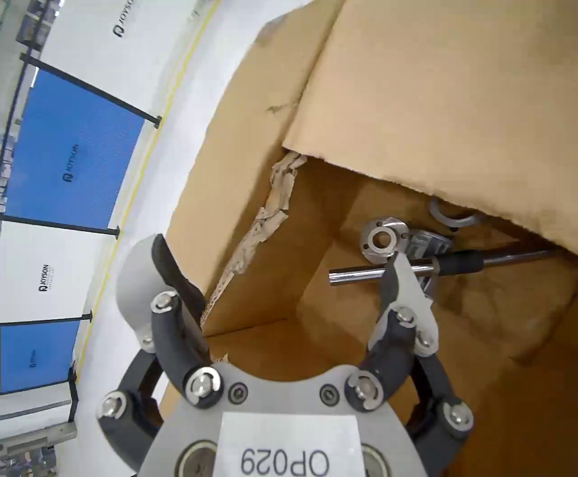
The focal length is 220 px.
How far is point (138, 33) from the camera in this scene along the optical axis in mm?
1847

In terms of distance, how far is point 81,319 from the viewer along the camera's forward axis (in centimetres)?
286.2

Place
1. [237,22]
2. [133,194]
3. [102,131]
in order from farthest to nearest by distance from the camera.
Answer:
[133,194] > [102,131] > [237,22]

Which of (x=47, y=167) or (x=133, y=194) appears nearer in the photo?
(x=47, y=167)

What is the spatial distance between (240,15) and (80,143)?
1925mm

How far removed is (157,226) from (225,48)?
5.457ft

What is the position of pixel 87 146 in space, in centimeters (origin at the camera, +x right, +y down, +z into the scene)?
(-193.2, -96.6, 205.9)

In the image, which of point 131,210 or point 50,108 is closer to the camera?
point 50,108

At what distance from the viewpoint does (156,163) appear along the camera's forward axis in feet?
7.30

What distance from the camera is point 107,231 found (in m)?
2.55

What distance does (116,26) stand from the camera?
171.7 centimetres

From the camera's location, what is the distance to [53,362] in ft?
9.39

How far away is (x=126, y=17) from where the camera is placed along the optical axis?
5.661 ft

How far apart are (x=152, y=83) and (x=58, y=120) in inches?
37.25

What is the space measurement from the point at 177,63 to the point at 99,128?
1049 millimetres

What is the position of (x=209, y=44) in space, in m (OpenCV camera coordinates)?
(-0.654, -1.862, 1.935)

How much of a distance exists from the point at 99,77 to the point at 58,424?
4.73m

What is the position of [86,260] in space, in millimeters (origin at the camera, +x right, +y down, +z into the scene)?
(-2400, 229, 2582)

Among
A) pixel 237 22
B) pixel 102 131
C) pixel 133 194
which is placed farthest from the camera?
pixel 133 194

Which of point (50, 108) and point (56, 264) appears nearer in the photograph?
point (50, 108)

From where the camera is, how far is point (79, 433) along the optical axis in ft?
9.01

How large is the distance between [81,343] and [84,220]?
77.65 inches

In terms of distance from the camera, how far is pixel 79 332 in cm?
293.7
